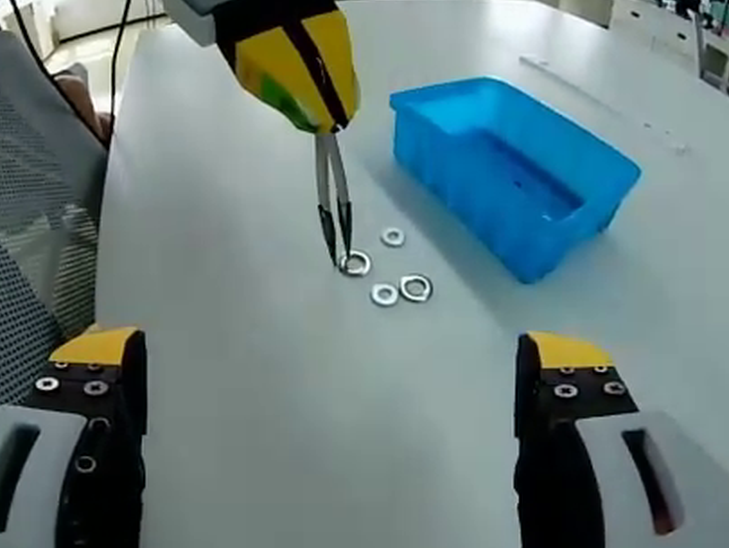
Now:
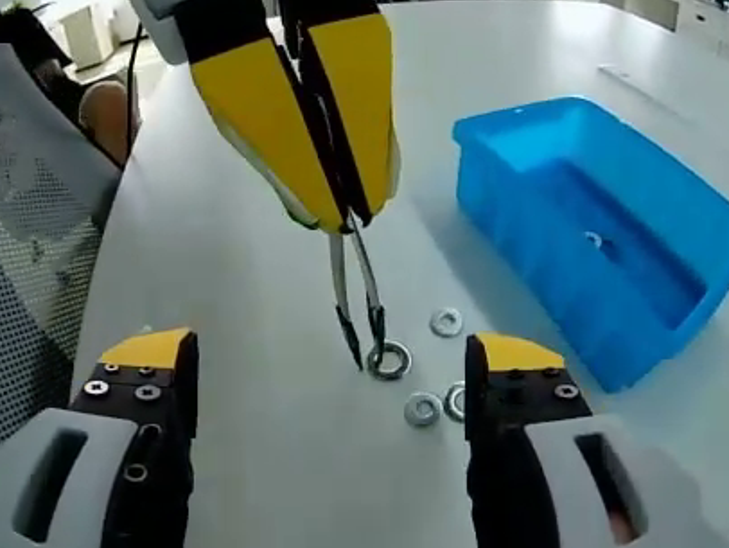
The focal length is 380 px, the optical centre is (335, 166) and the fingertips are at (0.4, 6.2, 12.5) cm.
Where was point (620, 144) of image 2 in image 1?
[525, 112]
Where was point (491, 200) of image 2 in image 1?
[421, 153]
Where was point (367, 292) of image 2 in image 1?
[338, 196]
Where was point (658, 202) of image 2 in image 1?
[558, 154]
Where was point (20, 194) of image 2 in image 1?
[21, 168]
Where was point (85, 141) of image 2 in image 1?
[77, 119]
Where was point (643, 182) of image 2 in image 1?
[546, 140]
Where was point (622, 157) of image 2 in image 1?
[527, 121]
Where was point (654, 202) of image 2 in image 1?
[555, 154]
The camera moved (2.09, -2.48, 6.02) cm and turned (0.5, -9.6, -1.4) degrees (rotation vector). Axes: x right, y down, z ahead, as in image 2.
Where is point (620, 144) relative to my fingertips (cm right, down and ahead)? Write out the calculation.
Same point in image 1: (525, 112)
Lens distortion: too large to triangulate
Depth ≈ 19.9 cm
Right of the camera ≈ 18.8 cm
Down from the camera ≈ -1.5 cm
From the fingertips = (right, down, depth) - fingertips = (18.8, -1.5, 19.9) - (0.4, 6.2, 12.5) = (18.4, -7.7, 7.4) cm
If I closed now, would that point be between the fingertips? no
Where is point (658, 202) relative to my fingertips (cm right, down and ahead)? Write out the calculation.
Same point in image 1: (558, 154)
Lens distortion: too large to triangulate
Depth ≈ 17.2 cm
Right of the camera ≈ 20.0 cm
Down from the camera ≈ 2.2 cm
From the fingertips = (right, down, depth) - fingertips = (20.0, 2.2, 17.2) - (0.4, 6.2, 12.5) = (19.6, -4.0, 4.7) cm
If I closed now, would that point be between the fingertips? no
